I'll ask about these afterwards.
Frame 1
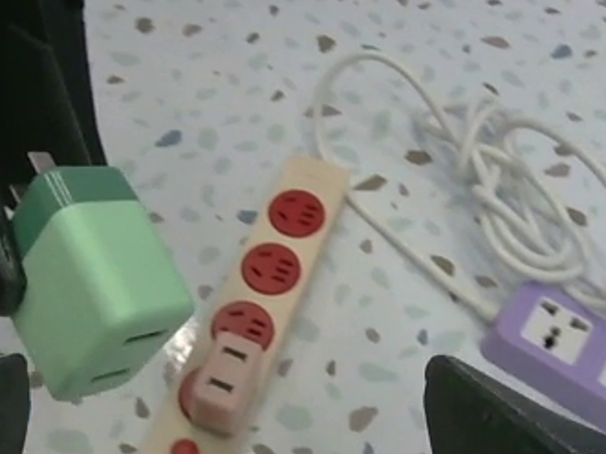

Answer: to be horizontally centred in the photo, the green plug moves right.
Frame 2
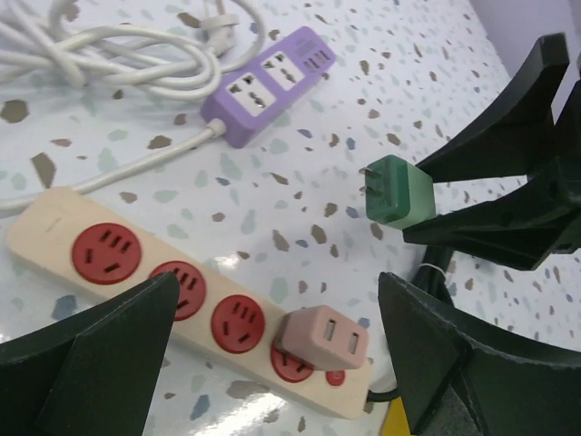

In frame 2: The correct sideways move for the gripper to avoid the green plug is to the left.
